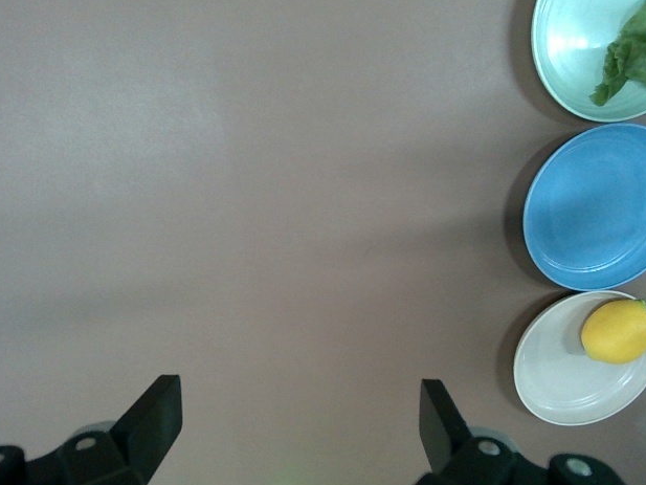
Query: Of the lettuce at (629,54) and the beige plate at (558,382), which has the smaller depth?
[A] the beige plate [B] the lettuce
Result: B
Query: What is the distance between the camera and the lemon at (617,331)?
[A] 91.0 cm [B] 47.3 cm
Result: B
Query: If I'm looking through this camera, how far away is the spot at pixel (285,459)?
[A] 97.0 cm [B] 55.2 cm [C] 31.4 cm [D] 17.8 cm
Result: B
